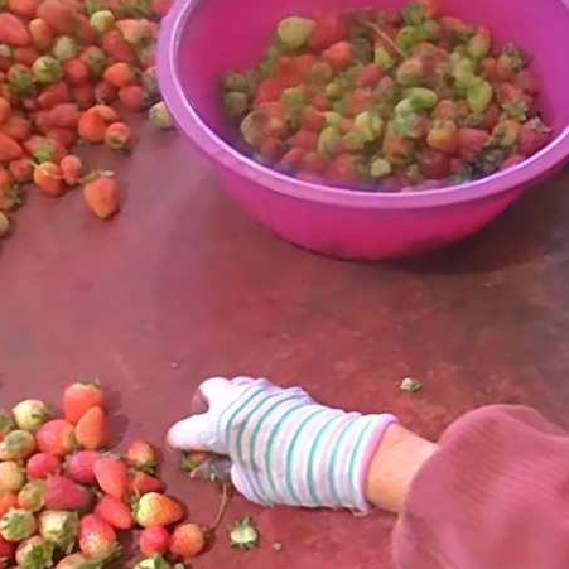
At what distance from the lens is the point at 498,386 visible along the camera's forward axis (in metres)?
0.511

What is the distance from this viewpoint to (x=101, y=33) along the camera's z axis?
0.696 metres

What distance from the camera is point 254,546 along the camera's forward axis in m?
0.451

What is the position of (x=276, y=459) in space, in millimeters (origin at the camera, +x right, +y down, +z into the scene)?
(-4, 99, 393)

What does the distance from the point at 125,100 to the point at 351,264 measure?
0.910ft

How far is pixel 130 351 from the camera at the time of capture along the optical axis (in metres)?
0.540

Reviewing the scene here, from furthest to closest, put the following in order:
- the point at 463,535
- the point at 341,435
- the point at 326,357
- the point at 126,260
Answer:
1. the point at 126,260
2. the point at 326,357
3. the point at 341,435
4. the point at 463,535

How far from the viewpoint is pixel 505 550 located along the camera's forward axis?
0.324 m

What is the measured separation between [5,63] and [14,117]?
55 millimetres

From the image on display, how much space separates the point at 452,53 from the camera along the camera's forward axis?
657 mm

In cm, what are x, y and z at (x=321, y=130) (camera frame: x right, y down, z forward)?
(3.1, -12.9, 60.6)

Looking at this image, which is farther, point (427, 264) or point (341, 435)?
point (427, 264)

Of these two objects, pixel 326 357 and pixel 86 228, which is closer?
pixel 326 357

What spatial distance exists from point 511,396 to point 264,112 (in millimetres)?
315

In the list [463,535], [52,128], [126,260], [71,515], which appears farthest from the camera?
[52,128]

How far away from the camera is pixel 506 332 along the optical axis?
543mm

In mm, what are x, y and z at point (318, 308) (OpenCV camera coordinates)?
(27, 19, 562)

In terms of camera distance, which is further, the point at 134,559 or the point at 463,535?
the point at 134,559

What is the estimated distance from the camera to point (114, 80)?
27.00 inches

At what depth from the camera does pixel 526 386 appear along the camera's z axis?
20.12 inches

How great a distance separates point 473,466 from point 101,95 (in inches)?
20.22

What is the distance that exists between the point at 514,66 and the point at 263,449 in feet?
1.401

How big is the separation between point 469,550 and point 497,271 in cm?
29.0
